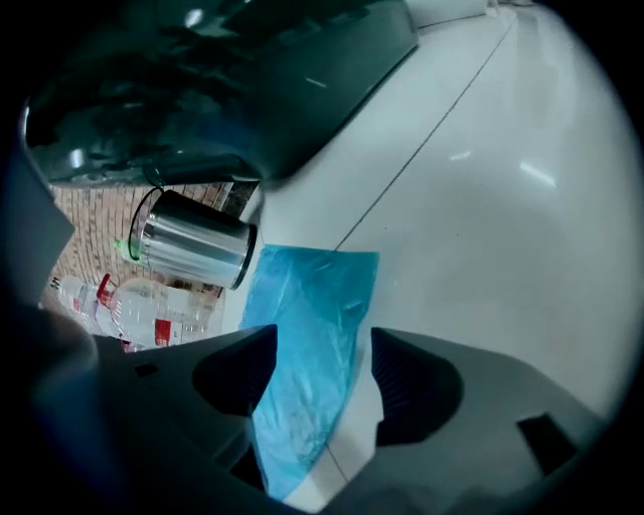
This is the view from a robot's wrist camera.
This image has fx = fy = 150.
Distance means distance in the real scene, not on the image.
Question: How far apart, point to point, are point (306, 135) and point (234, 293)?
Answer: 48.3 cm

Question: Find which of point (299, 262) and point (234, 293) lies farther from the camera.
Answer: Point (234, 293)

Question: What distance separates point (262, 233) from point (299, 262)?
Answer: 21.8 cm

Question: Could you estimate how far point (234, 289) is from the camera?
Answer: 41.8 cm

Question: Tell me the distance from the camera to point (262, 233).
Answer: 39.4 cm

Question: Distance of point (259, 281) from the lens?
Answer: 31.5 cm

Question: What's the depth of point (280, 253) in this frame?
Answer: 28.7 cm

